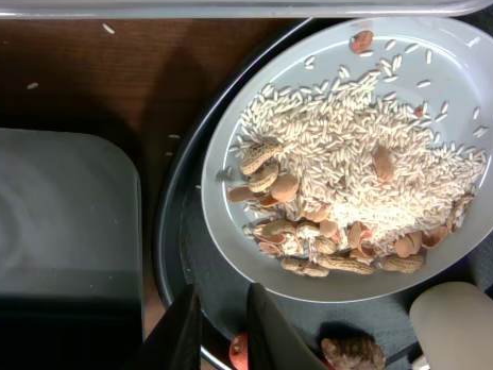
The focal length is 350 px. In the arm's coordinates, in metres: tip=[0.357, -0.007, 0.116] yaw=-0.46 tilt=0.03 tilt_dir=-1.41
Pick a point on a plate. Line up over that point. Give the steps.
Plate: pixel (475, 73)
Spot straight below the gripper: (222, 149)
Gap right in the image ≈ 0.132 m
Gap up in the image ≈ 0.042 m
Image right, in the arm's axes = (cos(yaw), sin(yaw)) = (cos(-0.46), sin(-0.46)) = (0.896, -0.444)
Image up, in the arm's axes = (-sin(yaw), cos(yaw)) = (0.444, 0.896)
Move = gap right × image right + gap up × image up = 0.132 × (0.896, -0.444) + 0.042 × (0.444, 0.896) = (0.137, -0.021) m
Goal = tip + move = (0.357, -0.007) + (0.137, -0.021) = (0.494, -0.028) m
Distance to move = √(0.137² + (-0.021)²) = 0.139 m
Lined up before the move (within 0.02 m)? 0.139 ≥ 0.02, so no
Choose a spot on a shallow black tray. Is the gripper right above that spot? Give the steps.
Shallow black tray: pixel (189, 263)
Spot straight below the gripper: (222, 149)
Gap right in the image ≈ -0.023 m
Gap up in the image ≈ -0.095 m
Image right, in the arm's axes = (cos(yaw), sin(yaw)) = (cos(-0.46), sin(-0.46)) = (0.896, -0.444)
Image up, in the arm's axes = (-sin(yaw), cos(yaw)) = (0.444, 0.896)
Move = gap right × image right + gap up × image up = -0.023 × (0.896, -0.444) + (-0.095) × (0.444, 0.896) = (-0.063, -0.075) m
Goal = tip + move = (0.357, -0.007) + (-0.063, -0.075) = (0.294, -0.082) m
Distance to move = √((-0.063)² + (-0.075)²) = 0.098 m
Lined up (within 0.02 m)? 0.098 ≥ 0.02, so no
